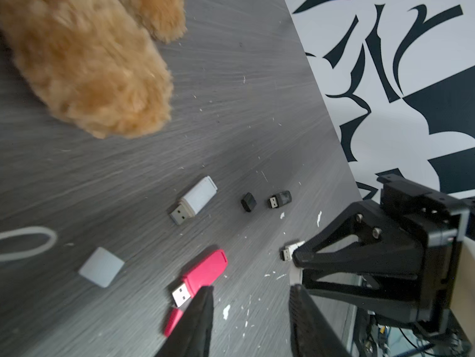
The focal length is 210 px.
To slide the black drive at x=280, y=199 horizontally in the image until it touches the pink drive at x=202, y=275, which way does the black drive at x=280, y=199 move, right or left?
left
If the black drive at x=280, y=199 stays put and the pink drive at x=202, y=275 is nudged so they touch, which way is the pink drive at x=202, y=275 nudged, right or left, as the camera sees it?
right
